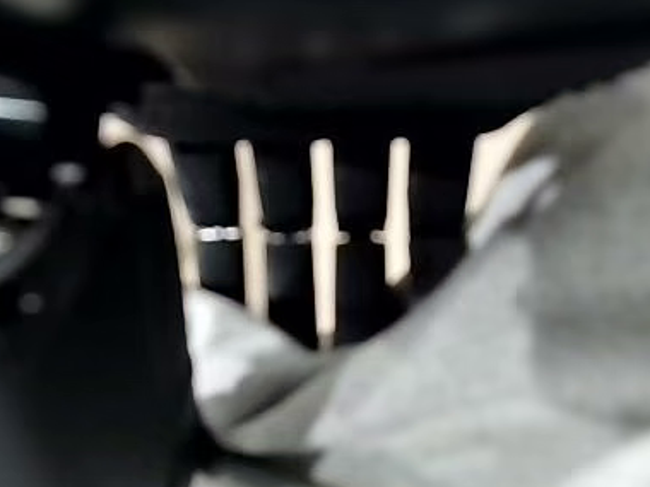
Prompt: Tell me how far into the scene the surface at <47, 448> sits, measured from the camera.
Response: 7.0 centimeters

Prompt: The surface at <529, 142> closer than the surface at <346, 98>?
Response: no

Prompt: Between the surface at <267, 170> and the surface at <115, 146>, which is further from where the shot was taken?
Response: the surface at <267, 170>

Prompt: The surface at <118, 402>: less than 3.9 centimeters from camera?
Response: no

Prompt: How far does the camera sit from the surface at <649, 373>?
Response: 8.8 centimeters

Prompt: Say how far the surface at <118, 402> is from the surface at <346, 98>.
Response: 5.3 centimeters

